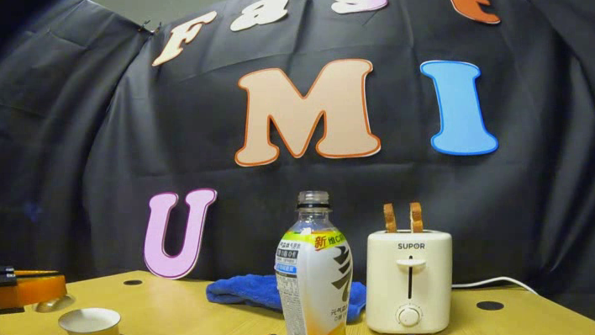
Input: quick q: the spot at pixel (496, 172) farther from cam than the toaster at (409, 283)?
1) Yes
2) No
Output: 1)
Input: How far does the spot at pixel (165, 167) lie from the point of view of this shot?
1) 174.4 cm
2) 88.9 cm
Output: 2)
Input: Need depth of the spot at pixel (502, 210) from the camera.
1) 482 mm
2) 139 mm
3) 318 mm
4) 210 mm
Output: 1)
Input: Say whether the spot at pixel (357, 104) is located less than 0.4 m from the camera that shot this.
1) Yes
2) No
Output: 2)
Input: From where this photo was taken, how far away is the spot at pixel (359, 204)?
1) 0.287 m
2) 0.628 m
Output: 2)
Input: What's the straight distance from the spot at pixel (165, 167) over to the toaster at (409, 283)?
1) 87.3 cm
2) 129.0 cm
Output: 1)
